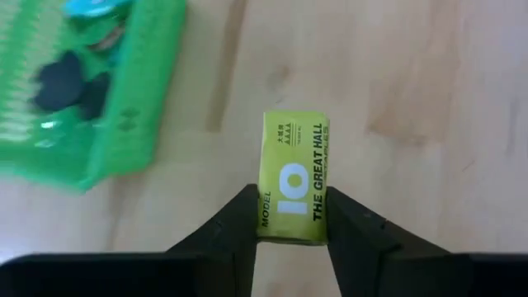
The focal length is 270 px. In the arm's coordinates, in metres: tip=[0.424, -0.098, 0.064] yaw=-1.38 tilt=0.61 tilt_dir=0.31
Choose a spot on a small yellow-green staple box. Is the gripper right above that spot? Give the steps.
Small yellow-green staple box: at (294, 173)
Where the gripper would land: (290, 197)
Gap right in the picture ≈ 0.002 m
Gap up in the picture ≈ 0.008 m
Picture right, in the arm's axes = (cos(yaw), sin(yaw)) = (cos(-1.38), sin(-1.38)) = (0.190, -0.982)
Picture up, in the arm's axes = (-sin(yaw), cos(yaw)) = (0.982, 0.190)
Move = gap right · picture right + gap up · picture up = 0.002 · (0.190, -0.982) + 0.008 · (0.982, 0.190) = (0.008, 0.000) m
Goal = tip + move = (0.424, -0.098) + (0.008, 0.000) = (0.432, -0.098) m
Length of the move = √(0.008² + 0.000²) = 0.008 m
Lined up (within 0.02 m)? 0.008 < 0.02, so yes
